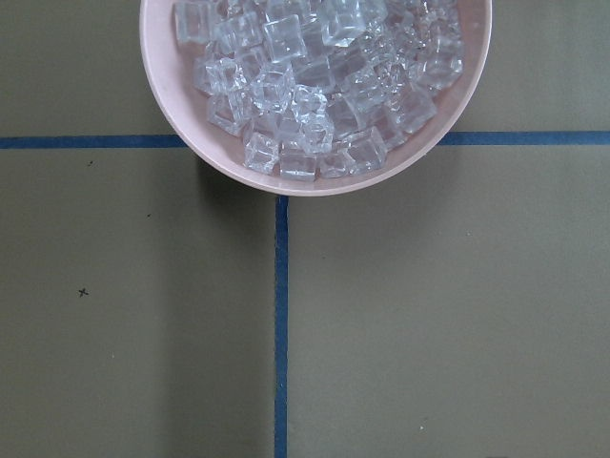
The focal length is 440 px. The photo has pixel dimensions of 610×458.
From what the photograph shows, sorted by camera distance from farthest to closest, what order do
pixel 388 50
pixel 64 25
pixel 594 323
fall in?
pixel 64 25 > pixel 594 323 > pixel 388 50

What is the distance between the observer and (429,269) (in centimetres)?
34.9

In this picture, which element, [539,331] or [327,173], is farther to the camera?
[539,331]

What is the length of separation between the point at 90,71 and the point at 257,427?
0.33 meters

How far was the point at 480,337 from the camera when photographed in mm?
348

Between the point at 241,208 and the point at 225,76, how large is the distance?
0.347ft

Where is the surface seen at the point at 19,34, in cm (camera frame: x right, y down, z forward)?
(-24.1, -16.2, 36.8)

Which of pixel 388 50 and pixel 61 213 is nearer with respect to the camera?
pixel 388 50

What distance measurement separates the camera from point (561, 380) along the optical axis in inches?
13.57

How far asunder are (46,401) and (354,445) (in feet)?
0.86

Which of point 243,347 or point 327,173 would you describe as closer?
point 327,173

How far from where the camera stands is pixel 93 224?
0.37 metres

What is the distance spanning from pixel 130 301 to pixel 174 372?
70 mm

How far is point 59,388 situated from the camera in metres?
0.37

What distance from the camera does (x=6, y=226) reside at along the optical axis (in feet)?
1.23

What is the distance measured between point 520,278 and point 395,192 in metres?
0.12

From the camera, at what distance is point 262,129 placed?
299mm

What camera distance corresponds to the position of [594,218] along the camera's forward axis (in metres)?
0.34

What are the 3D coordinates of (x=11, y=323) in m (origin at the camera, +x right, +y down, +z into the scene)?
(-0.252, 0.082, 0.376)

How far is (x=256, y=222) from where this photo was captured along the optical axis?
358 millimetres

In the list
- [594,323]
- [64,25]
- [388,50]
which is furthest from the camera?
[64,25]

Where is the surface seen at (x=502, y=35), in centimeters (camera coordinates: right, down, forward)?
(15.2, -14.8, 34.0)

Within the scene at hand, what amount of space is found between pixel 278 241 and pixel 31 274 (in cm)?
21.3
